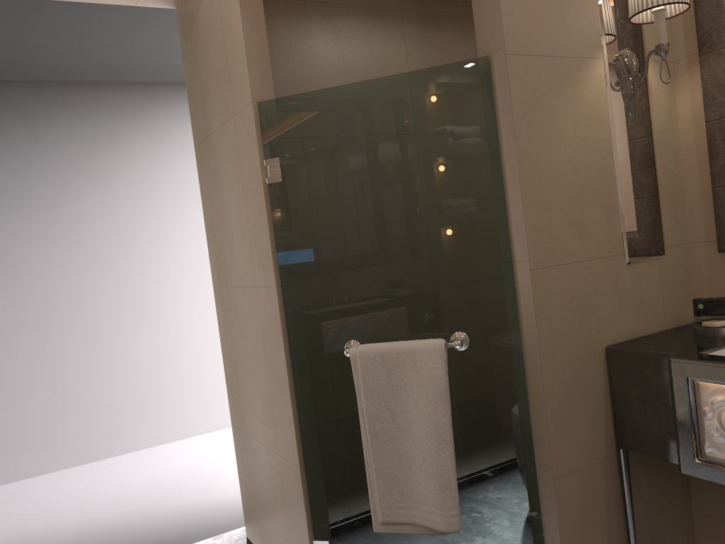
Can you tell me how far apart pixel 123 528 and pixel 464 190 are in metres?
3.56

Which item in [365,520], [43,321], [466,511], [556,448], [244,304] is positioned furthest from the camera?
[365,520]

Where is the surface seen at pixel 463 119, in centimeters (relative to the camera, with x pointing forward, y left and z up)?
(537, -86, 131)

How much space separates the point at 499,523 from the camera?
444 cm

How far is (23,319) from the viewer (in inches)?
166

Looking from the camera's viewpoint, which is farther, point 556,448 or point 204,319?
point 204,319

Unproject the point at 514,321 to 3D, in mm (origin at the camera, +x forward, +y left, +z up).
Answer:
(4331, -1048, -339)

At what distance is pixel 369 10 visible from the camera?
3.09m

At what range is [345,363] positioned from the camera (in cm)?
529

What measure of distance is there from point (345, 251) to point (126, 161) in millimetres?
1910

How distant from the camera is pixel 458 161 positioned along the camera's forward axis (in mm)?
5344

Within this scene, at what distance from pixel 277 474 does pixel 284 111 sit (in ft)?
13.0

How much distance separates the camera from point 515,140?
73.0 inches

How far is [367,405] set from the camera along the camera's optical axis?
2.00 metres

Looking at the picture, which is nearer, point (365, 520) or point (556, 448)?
point (556, 448)

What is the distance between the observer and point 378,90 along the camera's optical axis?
5.53m

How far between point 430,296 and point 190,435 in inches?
85.8

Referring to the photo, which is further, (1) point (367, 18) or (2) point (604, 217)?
(1) point (367, 18)

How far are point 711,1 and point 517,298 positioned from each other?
45.7 inches

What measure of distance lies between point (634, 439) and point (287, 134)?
4.36 meters

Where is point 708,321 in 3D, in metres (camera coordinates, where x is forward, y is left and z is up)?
(1.98, -1.09, -0.16)

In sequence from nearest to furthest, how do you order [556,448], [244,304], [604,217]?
[556,448] → [604,217] → [244,304]

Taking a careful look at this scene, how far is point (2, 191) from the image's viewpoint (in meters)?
4.16
